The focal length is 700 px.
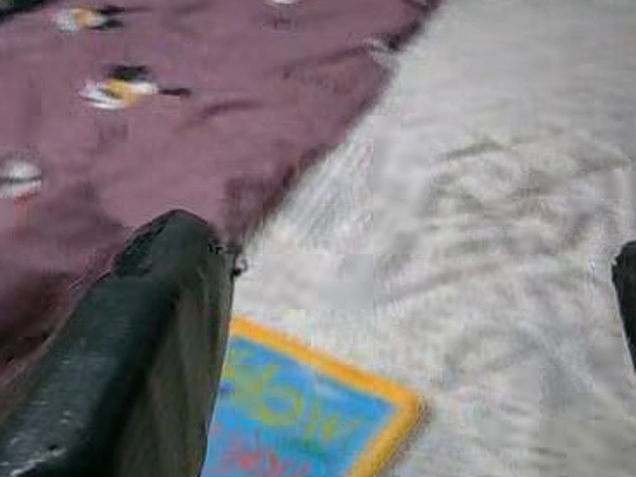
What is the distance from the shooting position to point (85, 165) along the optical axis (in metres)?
0.686

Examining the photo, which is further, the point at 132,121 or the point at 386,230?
the point at 132,121

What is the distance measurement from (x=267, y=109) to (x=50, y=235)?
1.195 feet

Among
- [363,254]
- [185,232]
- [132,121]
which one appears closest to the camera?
[185,232]

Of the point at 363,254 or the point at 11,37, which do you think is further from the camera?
the point at 11,37

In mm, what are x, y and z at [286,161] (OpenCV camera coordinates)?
(-29, -74, 677)

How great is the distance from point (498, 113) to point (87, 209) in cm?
51.2

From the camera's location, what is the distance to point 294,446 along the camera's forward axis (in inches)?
16.14

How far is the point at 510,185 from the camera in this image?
0.679 meters

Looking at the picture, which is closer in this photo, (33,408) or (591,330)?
(33,408)

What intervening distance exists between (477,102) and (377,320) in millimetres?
440

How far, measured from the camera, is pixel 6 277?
44.1cm

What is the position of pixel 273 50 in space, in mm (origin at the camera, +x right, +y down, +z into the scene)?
(-58, -254, 947)

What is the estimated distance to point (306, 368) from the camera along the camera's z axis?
1.530 feet

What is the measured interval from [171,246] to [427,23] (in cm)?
114.0

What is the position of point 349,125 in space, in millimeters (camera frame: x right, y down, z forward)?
(38, -130, 798)

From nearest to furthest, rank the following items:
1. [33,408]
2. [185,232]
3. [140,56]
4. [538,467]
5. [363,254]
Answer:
[33,408] < [185,232] < [538,467] < [363,254] < [140,56]

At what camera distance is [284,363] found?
472mm

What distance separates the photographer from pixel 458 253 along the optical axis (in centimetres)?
58.3

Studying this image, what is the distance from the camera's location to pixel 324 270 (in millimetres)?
569

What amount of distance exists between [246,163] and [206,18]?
1.716 ft

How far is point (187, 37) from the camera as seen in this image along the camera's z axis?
1.019 metres

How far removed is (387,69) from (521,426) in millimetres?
617
